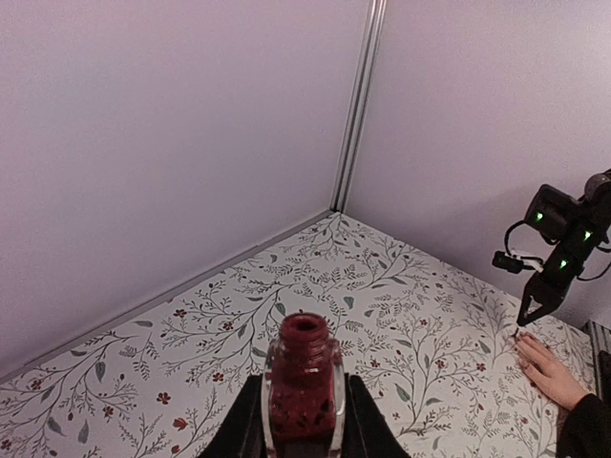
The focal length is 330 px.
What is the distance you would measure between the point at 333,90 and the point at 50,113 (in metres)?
0.56

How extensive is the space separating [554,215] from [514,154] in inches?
10.16

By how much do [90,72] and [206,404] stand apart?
39.7 centimetres

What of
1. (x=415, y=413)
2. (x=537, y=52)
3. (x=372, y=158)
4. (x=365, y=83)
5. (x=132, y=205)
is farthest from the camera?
(x=372, y=158)

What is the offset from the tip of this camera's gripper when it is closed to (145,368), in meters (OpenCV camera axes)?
(-0.198, 0.129, 0.258)

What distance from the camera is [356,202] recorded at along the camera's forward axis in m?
0.85

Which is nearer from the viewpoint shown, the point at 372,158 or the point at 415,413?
the point at 415,413

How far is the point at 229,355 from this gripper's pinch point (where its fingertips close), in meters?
0.34

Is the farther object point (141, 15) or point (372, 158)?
point (372, 158)

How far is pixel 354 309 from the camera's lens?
518 millimetres

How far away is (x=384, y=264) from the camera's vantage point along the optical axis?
0.65 metres

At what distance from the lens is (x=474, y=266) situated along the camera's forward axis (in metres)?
0.70

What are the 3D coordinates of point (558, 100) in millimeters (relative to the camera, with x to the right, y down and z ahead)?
(515, -251, 483)

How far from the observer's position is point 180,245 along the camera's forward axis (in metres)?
0.50

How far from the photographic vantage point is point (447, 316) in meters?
0.53

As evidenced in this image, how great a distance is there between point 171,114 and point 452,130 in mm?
567

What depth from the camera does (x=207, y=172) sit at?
485 millimetres

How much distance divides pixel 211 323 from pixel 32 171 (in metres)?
0.31

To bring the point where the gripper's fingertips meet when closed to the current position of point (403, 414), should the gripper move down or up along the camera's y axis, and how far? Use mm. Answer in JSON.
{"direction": "down", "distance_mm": 187}

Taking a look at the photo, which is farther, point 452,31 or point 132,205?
point 452,31

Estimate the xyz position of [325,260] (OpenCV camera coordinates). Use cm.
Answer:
(4.4, 7.0, 63.0)

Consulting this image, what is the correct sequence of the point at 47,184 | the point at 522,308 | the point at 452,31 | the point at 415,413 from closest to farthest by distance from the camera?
the point at 47,184, the point at 415,413, the point at 522,308, the point at 452,31

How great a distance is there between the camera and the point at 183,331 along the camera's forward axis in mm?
420

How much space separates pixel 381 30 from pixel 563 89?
1.408 ft

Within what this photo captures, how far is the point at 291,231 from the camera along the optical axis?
0.71m

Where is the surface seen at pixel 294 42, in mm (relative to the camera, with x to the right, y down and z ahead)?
(-14, -319, 508)

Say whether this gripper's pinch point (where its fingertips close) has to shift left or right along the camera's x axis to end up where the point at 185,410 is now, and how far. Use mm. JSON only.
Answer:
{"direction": "left", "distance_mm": 134}
